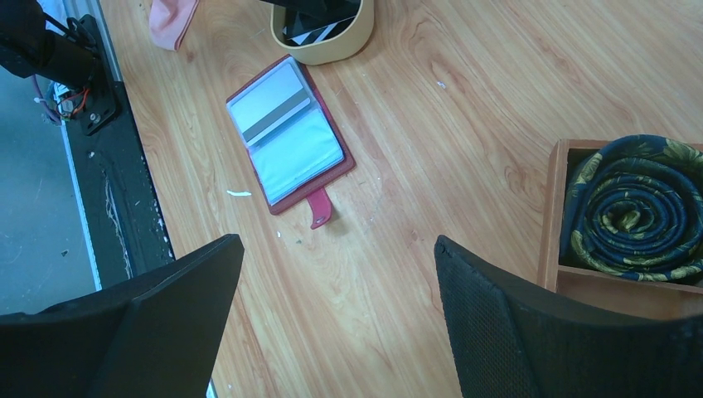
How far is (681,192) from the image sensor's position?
0.22m

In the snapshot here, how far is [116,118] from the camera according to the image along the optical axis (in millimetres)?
496

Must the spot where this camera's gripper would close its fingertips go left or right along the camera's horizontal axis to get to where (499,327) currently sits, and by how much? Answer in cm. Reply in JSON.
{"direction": "right", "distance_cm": 4.2}

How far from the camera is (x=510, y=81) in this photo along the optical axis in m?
0.31

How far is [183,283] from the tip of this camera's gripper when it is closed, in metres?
0.06

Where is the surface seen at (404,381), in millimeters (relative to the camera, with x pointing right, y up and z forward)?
(48, -159, 305)

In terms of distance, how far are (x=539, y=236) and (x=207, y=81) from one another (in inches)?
16.05

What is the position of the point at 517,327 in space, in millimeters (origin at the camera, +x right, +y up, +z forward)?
(36, -28, 75)

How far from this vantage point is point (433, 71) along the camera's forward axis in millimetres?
340

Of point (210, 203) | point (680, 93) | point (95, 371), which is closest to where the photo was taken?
point (95, 371)

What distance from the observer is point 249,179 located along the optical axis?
0.40 metres

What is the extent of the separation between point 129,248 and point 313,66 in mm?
320

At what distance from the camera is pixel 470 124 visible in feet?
1.05

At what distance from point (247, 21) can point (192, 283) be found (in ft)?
1.38

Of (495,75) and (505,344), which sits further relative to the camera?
(495,75)

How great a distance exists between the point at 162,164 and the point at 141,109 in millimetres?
98

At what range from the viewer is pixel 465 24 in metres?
0.34

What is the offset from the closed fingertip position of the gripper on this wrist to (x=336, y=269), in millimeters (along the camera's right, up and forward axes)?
(-5, -50, 194)

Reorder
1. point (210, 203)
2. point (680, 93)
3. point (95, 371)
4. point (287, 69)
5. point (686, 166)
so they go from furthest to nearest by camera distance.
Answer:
point (210, 203)
point (287, 69)
point (680, 93)
point (686, 166)
point (95, 371)

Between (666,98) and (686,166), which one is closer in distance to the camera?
(686,166)

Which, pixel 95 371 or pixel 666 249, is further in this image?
pixel 666 249

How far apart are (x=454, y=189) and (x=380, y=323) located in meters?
0.14

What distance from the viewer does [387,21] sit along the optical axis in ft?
1.20

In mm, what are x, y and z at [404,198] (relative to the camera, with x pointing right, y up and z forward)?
(52, -1, 331)

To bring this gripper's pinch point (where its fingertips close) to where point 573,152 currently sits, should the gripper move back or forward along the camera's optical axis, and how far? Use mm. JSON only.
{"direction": "forward", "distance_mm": 95}

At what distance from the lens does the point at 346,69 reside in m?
0.38

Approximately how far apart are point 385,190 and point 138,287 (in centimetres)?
26.7
